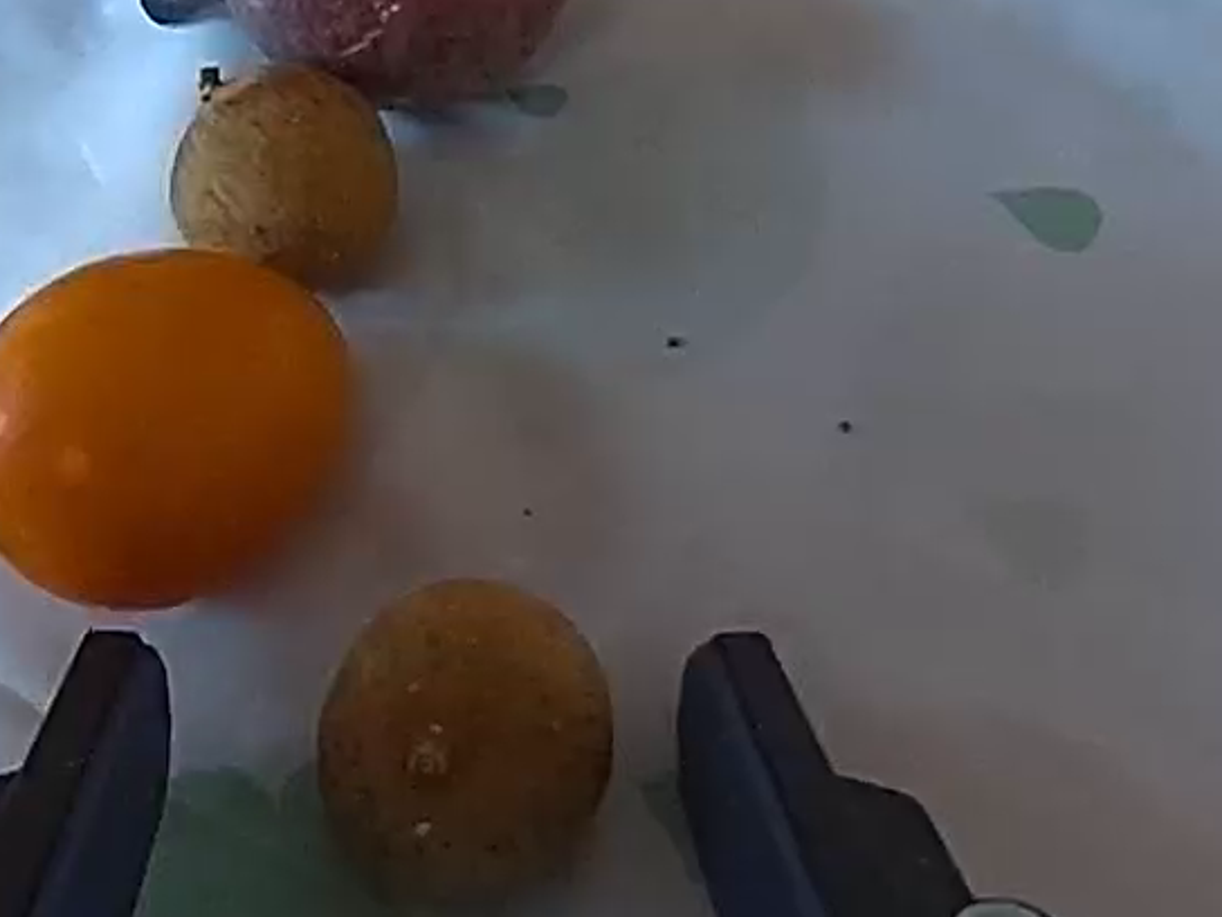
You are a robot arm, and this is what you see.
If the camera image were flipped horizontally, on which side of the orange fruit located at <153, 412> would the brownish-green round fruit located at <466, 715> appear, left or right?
left

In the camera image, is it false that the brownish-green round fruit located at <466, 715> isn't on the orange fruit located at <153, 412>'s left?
no

